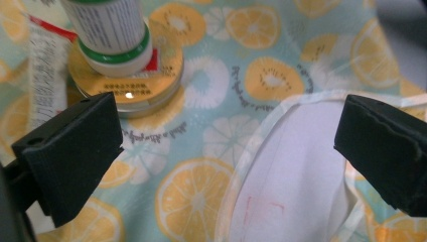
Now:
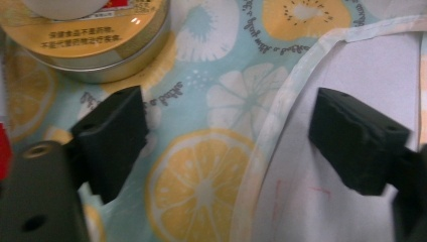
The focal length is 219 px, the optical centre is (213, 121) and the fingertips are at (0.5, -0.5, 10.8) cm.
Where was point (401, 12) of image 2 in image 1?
[335, 86]
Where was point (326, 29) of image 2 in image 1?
[286, 96]
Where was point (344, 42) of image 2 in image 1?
[298, 105]
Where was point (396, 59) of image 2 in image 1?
[332, 118]
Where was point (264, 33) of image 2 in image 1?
[245, 93]
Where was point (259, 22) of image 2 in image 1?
[242, 85]
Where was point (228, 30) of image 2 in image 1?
[220, 89]
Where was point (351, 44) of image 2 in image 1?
[303, 106]
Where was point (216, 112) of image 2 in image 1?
[209, 146]
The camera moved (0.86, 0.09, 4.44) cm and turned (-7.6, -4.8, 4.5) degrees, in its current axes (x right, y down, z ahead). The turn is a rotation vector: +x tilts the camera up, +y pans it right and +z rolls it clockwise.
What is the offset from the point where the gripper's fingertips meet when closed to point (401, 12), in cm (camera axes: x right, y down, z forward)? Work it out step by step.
Same point in image 1: (335, 86)
Lens distortion: small
Corrected for the turn = (335, 86) rotated by (7.6, 4.8, -4.5) degrees = (361, 41)
Shift in x = 361 - 401 = -40 px
Pixels from centre = 361 - 213 = 148 px
Depth = (focal length × move right - pixels from centre × move ahead) / shift = (219 × 0.86 - 148 × 4.44) / (-40) = (188.34 - 657.12) / (-40) = -468.78 / (-40) = 11.7 cm
Right of the camera = (x - centre x) × depth / focal length = (401 - 213) × 11.7 / 219 = 10.0 cm
Down from the camera = (y - centre y) × depth / focal length = (12 - 121) × 11.7 / 219 = -5.8 cm
From the fingertips = (right, down, depth) - fingertips = (10.0, -5.8, 11.7) - (0.5, -0.5, 10.8) = (9.5, -5.3, 0.9) cm
If I closed now, would that point be between the fingertips? no
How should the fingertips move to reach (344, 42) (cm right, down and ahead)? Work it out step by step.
Same point in image 1: (298, 105)
Lens distortion: small
Corrected for the turn = (298, 105) rotated by (7.6, 4.8, -4.5) degrees = (319, 66)
Shift in x = 319 - 344 = -25 px
Pixels from centre = 319 - 213 = 106 px
Depth = (focal length × move right - pixels from centre × move ahead) / shift = (219 × 0.86 - 106 × 4.44) / (-25) = (188.34 - 470.64) / (-25) = -282.3 / (-25) = 11.3 cm
Right of the camera = (x - centre x) × depth / focal length = (344 - 213) × 11.3 / 219 = 6.8 cm
Down from the camera = (y - centre y) × depth / focal length = (42 - 121) × 11.3 / 219 = -4.1 cm
From the fingertips = (right, down, depth) - fingertips = (6.8, -4.1, 11.3) - (0.5, -0.5, 10.8) = (6.3, -3.6, 0.5) cm
If I closed now, would that point be between the fingertips? no
